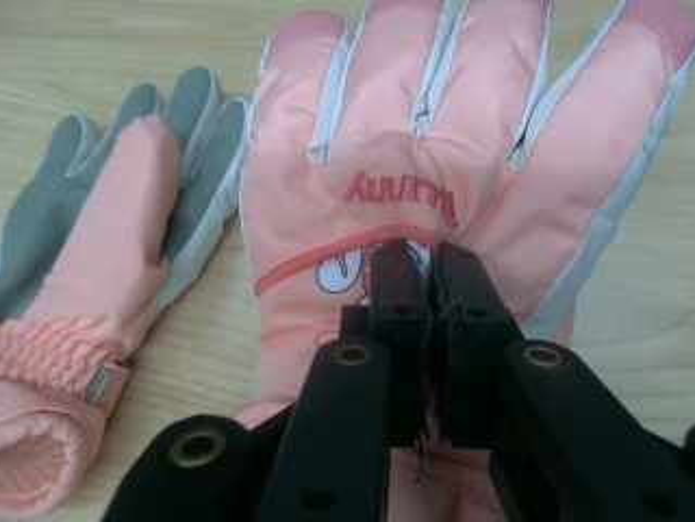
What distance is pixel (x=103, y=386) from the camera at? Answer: Maybe 19.2 centimeters.
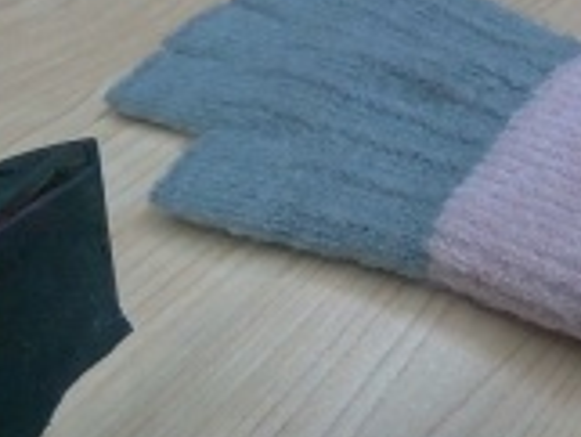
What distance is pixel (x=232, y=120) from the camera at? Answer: Maybe 20.0 centimeters.
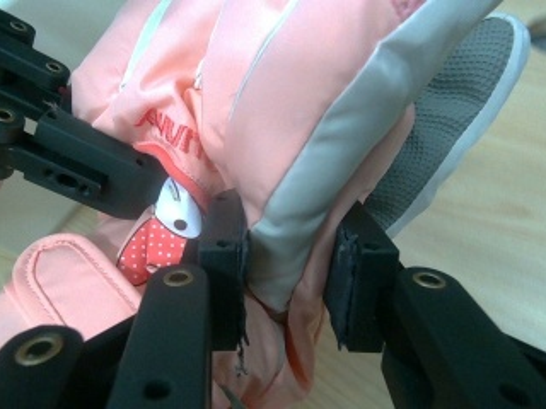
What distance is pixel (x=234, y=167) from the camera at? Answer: Maybe 8.3 centimeters.
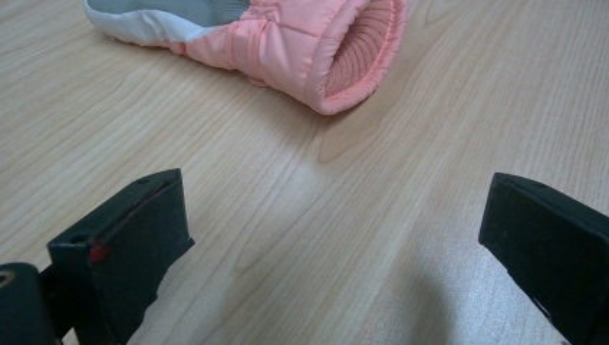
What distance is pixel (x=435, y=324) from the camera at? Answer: Maybe 10.3 centimeters.
